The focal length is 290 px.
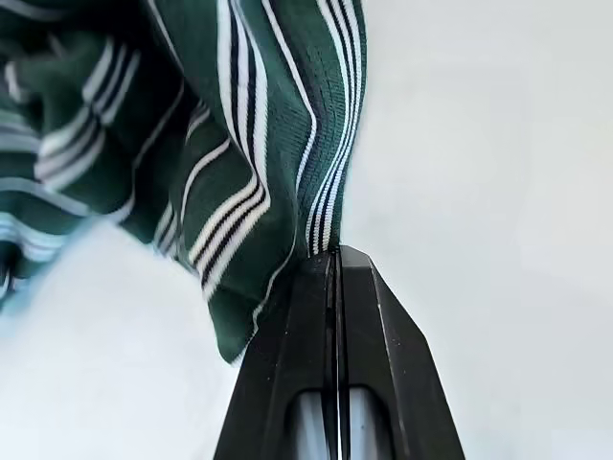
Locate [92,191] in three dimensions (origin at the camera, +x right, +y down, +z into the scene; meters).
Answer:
(-0.077, -0.019, 0.101)

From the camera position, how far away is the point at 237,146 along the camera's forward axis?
3.38 inches

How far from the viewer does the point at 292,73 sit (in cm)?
8.2

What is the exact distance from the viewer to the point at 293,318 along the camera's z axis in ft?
0.205

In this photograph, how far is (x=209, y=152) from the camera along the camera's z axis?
0.089 meters

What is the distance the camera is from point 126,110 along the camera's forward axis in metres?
0.099

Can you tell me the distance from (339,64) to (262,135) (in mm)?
35

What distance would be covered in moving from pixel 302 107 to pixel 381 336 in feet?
0.219

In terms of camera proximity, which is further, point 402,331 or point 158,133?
point 158,133

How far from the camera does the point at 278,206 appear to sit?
0.081 m

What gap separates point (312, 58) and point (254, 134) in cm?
2.9

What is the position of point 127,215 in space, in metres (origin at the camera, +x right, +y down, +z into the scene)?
(-0.072, -0.012, 0.112)

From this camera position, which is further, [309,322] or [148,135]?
[148,135]

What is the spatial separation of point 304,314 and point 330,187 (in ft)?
0.162

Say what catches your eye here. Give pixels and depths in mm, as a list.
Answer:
- shirt (239, 144): 83 mm

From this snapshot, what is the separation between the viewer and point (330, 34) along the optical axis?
0.088 metres

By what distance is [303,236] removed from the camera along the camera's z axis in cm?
8.9

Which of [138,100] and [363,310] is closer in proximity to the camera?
[363,310]
